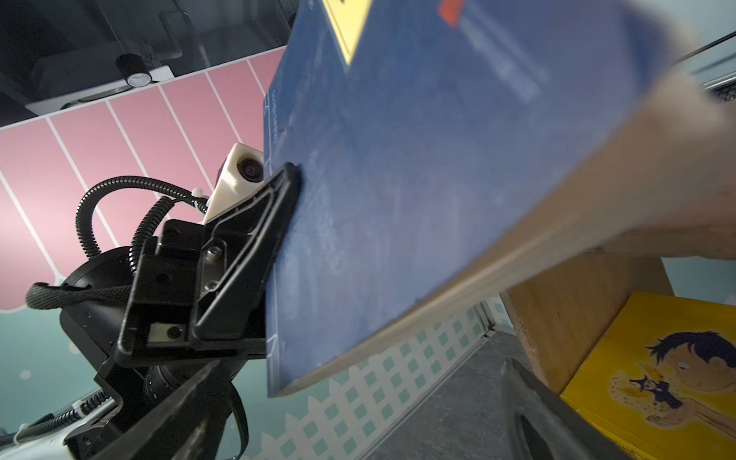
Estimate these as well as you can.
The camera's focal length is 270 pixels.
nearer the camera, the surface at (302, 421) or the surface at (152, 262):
The surface at (152, 262)
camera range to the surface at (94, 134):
55.9 cm
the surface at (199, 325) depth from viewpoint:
12.3 cm
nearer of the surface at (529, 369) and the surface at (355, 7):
The surface at (355, 7)
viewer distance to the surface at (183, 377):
17.0 cm
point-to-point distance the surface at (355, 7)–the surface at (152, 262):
14.7 cm
